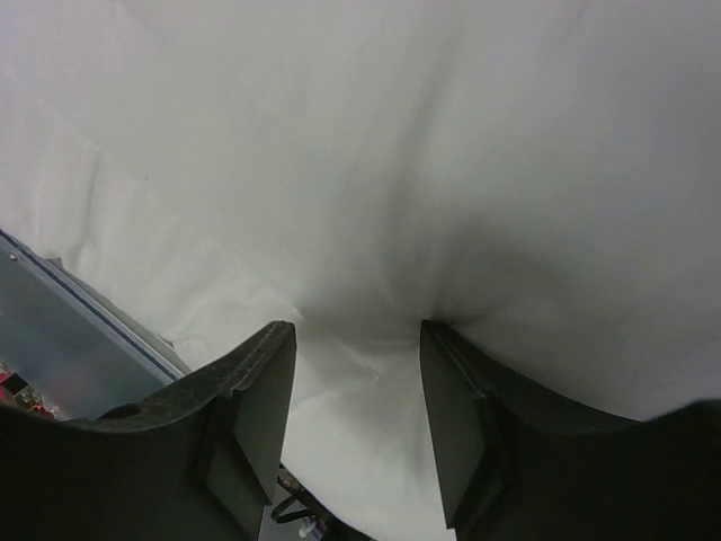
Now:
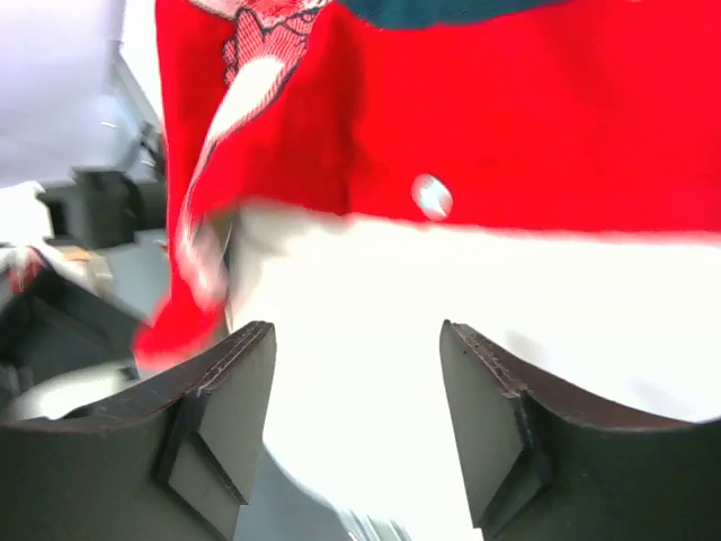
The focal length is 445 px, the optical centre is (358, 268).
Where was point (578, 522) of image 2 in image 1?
on the gripper
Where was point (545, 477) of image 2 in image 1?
on the gripper
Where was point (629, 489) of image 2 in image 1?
on the gripper
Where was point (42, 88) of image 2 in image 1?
out of view
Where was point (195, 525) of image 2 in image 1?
on the gripper
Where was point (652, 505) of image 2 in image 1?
on the gripper
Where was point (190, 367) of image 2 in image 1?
on the gripper
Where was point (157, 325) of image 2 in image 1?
out of view
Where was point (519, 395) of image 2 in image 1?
on the gripper
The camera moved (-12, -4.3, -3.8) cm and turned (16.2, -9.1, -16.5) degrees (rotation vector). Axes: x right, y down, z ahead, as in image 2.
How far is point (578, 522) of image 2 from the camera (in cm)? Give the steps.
Match in image 1: it moves with the camera, so can't triangulate
Estimated depth: about 6.6 cm
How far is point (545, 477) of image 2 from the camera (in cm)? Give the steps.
Match in image 1: it moves with the camera, so can't triangulate
Estimated depth: about 7.5 cm
